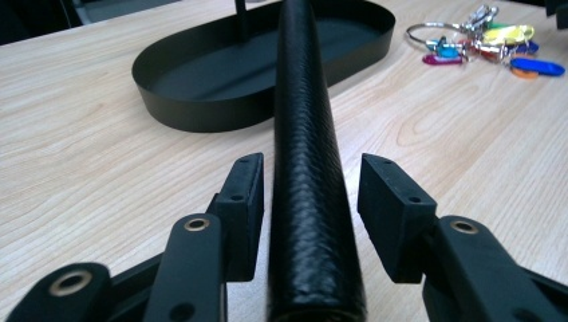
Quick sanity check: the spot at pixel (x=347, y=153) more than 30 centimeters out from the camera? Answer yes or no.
No.
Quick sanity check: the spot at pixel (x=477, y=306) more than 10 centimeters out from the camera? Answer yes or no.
No.
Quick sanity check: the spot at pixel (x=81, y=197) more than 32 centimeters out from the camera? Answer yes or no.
No.
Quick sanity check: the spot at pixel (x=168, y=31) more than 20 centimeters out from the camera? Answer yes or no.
Yes.
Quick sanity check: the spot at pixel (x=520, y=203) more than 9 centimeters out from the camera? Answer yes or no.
Yes.
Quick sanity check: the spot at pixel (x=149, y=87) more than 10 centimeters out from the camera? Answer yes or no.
Yes.
